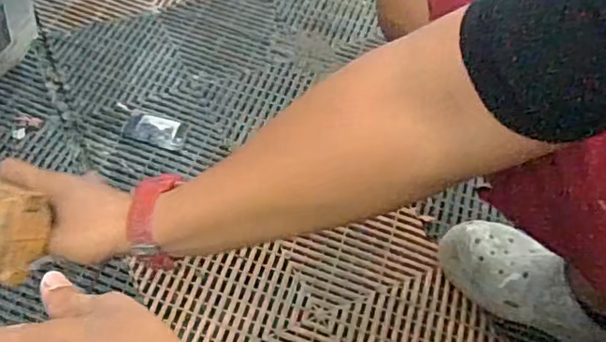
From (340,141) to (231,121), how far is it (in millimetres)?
561

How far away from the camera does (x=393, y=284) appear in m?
0.749

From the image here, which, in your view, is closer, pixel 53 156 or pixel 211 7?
pixel 53 156

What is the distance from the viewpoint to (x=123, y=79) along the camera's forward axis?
0.880 meters

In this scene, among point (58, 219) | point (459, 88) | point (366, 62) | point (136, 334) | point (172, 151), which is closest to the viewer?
point (136, 334)

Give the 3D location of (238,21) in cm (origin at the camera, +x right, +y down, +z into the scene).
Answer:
(-12.2, -26.7, 101.7)

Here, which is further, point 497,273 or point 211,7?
point 211,7

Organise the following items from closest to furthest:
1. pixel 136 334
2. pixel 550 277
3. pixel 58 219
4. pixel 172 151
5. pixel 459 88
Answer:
pixel 136 334
pixel 459 88
pixel 58 219
pixel 550 277
pixel 172 151

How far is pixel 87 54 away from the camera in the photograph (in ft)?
2.957

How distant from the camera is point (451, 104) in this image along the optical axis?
31.5cm

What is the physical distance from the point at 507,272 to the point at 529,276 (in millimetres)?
26

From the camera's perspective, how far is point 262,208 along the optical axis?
0.368 meters

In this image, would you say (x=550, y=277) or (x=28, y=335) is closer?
(x=28, y=335)

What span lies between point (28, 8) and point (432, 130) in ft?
2.405

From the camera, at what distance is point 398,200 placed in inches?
14.20

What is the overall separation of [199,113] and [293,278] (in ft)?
1.019

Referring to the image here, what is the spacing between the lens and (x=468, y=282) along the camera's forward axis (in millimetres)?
759

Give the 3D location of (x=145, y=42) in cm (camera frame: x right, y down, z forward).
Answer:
(-27.3, -22.1, 94.1)

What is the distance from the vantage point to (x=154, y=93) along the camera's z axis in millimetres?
873

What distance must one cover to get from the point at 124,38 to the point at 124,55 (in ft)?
0.139

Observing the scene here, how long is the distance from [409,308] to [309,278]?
13.2cm

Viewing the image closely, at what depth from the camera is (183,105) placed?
0.870m

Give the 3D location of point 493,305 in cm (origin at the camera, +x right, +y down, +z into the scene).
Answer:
(23.6, 17.3, 74.3)
